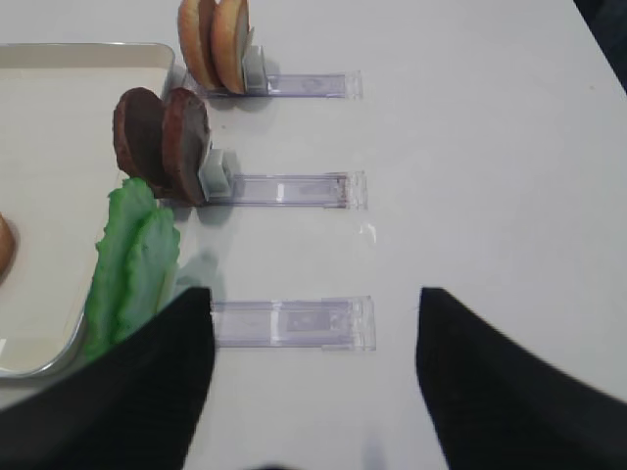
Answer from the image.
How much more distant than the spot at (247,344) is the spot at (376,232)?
Looks like 57 mm.

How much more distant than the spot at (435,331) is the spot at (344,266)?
Looks like 269 mm.

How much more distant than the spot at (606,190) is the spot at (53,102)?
Looks like 81 mm.

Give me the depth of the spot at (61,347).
Approximately 338 mm.

